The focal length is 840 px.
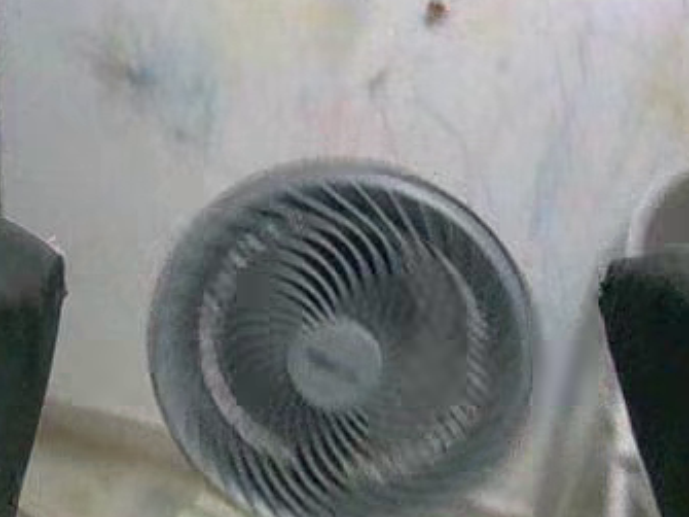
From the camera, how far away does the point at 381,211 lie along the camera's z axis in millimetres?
556

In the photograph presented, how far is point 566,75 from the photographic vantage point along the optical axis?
115.2cm

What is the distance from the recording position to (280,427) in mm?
582

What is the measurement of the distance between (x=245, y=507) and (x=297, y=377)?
0.10m

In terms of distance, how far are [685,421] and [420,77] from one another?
44.99 inches

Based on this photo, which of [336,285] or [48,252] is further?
[336,285]

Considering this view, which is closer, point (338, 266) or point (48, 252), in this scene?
point (48, 252)

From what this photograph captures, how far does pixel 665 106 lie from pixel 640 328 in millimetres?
1128

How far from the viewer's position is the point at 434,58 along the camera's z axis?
1.18 metres

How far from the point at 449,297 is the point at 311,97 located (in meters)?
0.73

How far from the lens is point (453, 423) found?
1.891ft

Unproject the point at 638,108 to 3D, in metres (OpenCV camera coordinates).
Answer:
(0.388, -0.200, 1.144)

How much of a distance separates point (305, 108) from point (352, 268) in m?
0.72

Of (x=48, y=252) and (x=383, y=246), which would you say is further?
(x=383, y=246)

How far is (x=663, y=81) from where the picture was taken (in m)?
1.13

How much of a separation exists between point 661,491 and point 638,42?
112.5cm

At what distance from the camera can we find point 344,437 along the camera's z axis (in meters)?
0.58

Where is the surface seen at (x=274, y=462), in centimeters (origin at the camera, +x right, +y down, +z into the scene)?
(-4.9, 14.1, 58.5)

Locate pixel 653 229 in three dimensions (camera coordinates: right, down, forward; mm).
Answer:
(381, -37, 1079)

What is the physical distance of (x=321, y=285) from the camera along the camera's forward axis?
0.57 metres

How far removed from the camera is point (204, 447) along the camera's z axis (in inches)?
22.84
